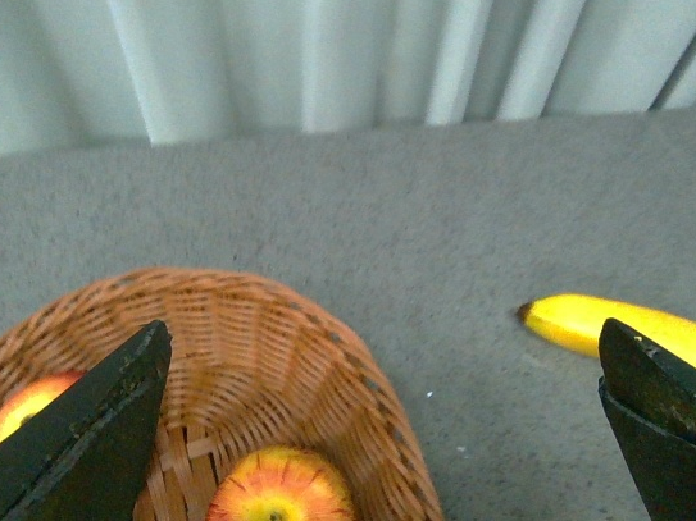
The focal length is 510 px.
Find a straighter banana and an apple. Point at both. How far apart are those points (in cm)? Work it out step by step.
Straighter banana: pixel (568, 321), depth ~ 32.3 cm
Apple: pixel (281, 483), depth ~ 21.4 cm
Offset across the image ~ 17.8 cm
Depth offset = 32.3 - 21.4 = 10.9 cm
Straight-line distance = sqrt(offset across the image**2 + depth offset**2) = sqrt(17.8**2 + 10.9**2) = 20.9 cm
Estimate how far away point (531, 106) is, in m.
0.503
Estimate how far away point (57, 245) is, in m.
0.388
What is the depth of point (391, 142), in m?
0.482
